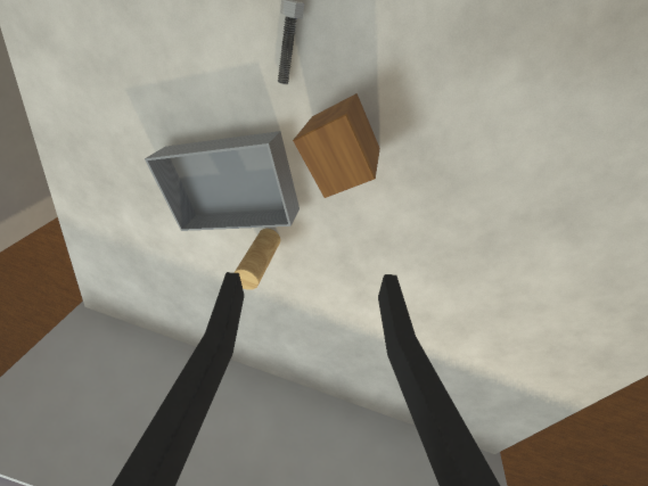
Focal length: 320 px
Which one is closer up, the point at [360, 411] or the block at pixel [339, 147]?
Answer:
It's the block at pixel [339, 147].
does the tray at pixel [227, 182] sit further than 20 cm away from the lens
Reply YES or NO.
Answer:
YES.
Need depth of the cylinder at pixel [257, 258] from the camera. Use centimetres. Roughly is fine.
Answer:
Somewhere near 34 cm.
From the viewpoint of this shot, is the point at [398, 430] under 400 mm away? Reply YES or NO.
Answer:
NO.
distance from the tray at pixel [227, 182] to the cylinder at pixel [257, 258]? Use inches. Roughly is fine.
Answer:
approx 4 in
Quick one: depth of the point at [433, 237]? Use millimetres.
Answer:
About 345 mm from the camera.
